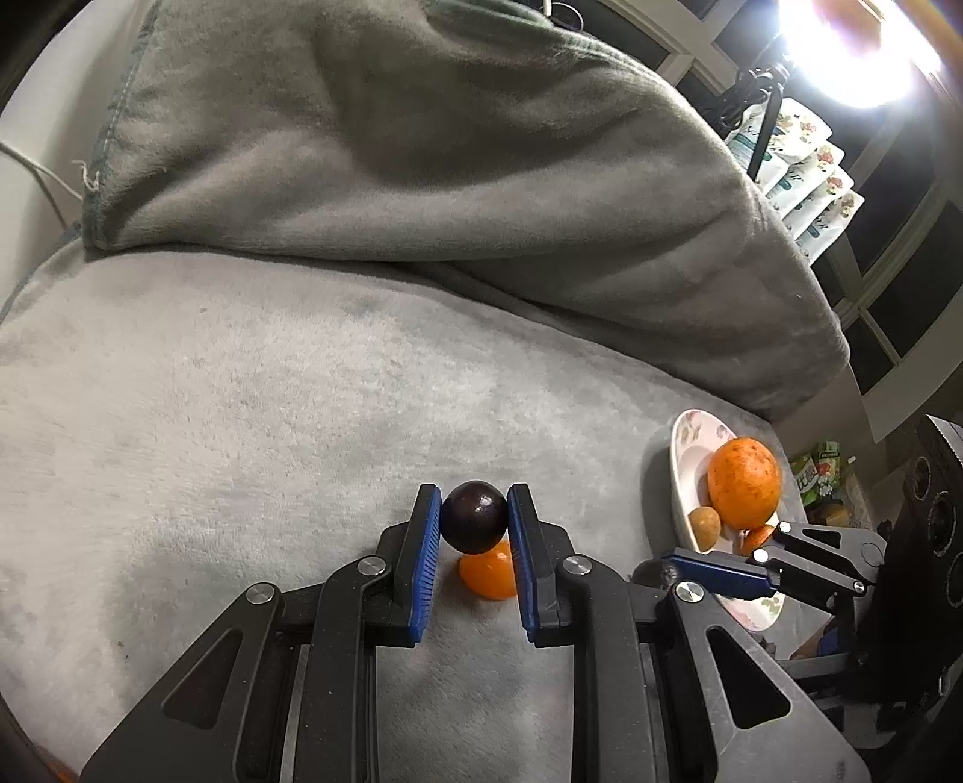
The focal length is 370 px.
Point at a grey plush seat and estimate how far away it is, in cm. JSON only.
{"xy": [241, 421], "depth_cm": 12.7}
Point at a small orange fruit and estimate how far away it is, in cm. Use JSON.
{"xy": [489, 576], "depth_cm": 12.7}
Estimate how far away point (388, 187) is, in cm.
18.0
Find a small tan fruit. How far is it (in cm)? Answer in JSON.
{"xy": [705, 521], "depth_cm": 19.1}
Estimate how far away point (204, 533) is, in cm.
9.7
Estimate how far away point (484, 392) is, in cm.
19.9
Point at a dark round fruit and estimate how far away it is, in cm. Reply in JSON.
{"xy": [474, 517], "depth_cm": 11.1}
